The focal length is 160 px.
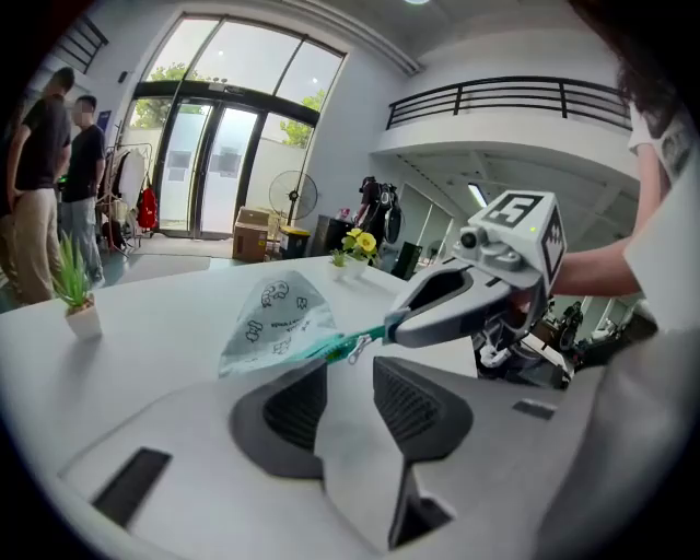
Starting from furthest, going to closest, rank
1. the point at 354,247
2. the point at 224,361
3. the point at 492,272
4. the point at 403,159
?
the point at 403,159
the point at 354,247
the point at 224,361
the point at 492,272

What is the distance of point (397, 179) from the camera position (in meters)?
3.415

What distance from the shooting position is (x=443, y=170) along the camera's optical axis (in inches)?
114.34

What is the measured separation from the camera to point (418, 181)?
3706mm

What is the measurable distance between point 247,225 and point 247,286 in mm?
2329

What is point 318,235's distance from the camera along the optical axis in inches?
107.11

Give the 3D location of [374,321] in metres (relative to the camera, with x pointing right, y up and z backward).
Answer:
(0.052, -0.093, -0.343)

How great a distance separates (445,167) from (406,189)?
1.171 metres

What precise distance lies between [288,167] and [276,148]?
42.0cm

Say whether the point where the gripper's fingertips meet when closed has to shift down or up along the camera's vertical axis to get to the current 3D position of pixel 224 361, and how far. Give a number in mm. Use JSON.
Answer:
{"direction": "down", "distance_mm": 39}

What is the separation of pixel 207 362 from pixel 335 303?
0.855 feet

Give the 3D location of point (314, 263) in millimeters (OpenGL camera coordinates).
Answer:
(-127, 52, -575)

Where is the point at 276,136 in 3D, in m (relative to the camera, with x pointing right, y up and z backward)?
(-1.296, 2.484, -2.204)

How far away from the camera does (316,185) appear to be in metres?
2.685

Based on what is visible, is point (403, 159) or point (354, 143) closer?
point (354, 143)

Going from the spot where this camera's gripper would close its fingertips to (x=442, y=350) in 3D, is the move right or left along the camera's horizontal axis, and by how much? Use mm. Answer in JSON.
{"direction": "right", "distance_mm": 184}

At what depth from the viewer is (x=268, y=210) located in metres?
2.635

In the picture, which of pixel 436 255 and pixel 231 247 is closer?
pixel 231 247

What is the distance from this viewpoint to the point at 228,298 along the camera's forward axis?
0.868ft

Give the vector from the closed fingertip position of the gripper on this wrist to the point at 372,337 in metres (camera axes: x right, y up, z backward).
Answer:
(0.010, 0.004, -0.020)

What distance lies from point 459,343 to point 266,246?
251.0 centimetres

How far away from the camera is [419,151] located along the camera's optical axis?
224.0 cm

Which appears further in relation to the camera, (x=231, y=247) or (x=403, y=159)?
(x=403, y=159)

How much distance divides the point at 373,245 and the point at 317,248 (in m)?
2.369

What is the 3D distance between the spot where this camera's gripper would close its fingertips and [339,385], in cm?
11.2

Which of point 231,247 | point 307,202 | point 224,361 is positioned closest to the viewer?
point 224,361

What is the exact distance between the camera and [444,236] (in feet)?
17.220
